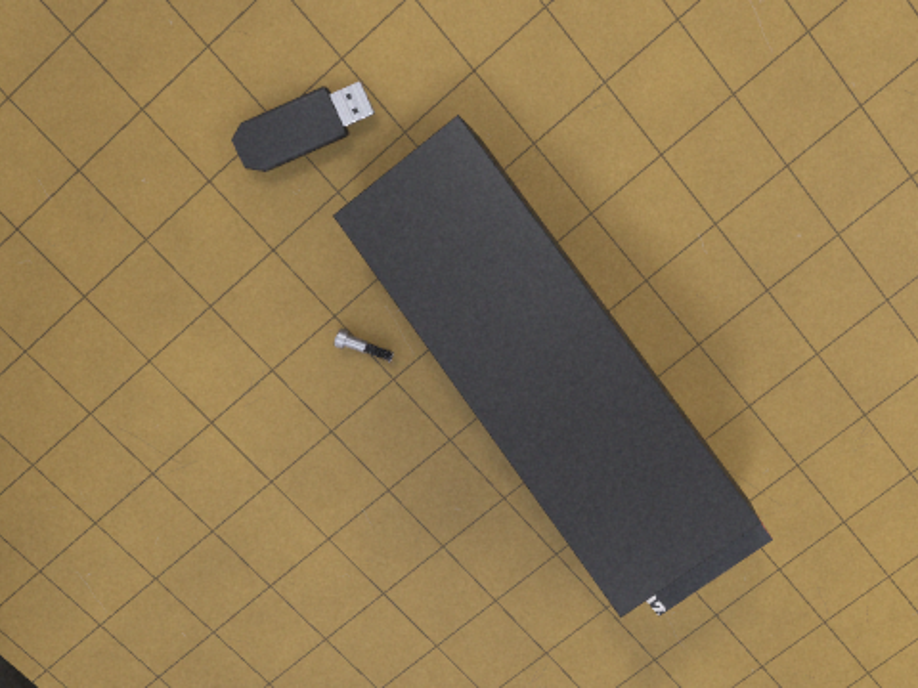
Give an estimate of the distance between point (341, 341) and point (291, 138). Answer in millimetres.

76

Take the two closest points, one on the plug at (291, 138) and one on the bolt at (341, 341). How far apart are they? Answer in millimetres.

63

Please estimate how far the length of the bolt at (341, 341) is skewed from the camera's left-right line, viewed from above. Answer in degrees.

20

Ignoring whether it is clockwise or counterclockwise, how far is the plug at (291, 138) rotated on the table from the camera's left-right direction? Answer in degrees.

24

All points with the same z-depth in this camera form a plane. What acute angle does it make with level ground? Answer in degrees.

15

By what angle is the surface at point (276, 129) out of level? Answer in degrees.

0

